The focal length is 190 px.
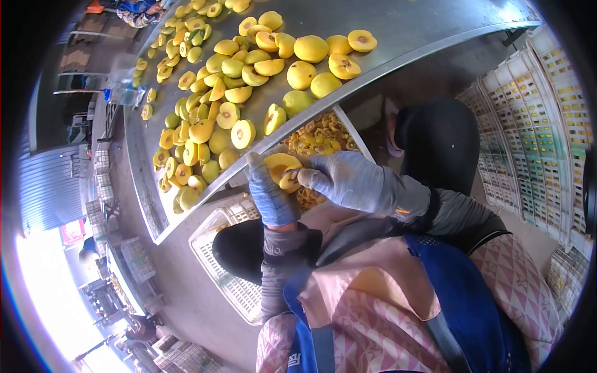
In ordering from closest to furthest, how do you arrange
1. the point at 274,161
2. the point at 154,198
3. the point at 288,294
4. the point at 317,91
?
the point at 288,294
the point at 274,161
the point at 317,91
the point at 154,198

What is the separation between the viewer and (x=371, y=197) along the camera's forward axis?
24.9 cm

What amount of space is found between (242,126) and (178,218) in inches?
14.67

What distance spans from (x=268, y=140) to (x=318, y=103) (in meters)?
0.121

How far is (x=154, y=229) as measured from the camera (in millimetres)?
617

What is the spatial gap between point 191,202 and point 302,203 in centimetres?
42.1

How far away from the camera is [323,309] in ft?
0.693

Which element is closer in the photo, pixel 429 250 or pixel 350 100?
pixel 429 250

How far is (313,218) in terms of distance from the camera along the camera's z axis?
20.15 inches

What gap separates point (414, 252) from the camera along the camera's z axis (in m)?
0.192

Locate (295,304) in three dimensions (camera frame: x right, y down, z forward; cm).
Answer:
(-1.7, 16.0, 23.7)

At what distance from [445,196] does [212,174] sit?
515 millimetres

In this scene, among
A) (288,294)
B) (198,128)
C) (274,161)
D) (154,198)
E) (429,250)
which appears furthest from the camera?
(154,198)

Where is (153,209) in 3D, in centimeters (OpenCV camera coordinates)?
(-68.3, 7.9, 64.5)

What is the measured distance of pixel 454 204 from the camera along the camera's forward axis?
227 mm

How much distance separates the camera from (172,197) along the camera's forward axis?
54.5 cm

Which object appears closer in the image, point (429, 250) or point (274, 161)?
point (429, 250)

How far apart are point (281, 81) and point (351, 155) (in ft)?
0.946

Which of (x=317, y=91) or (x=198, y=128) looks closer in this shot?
(x=317, y=91)

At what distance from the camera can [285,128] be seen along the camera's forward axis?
35.1 cm

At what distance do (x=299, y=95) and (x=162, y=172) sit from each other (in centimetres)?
59.4

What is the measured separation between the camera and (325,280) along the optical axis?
0.231 meters

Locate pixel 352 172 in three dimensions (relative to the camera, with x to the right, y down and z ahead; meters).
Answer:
(0.060, -0.026, 0.247)
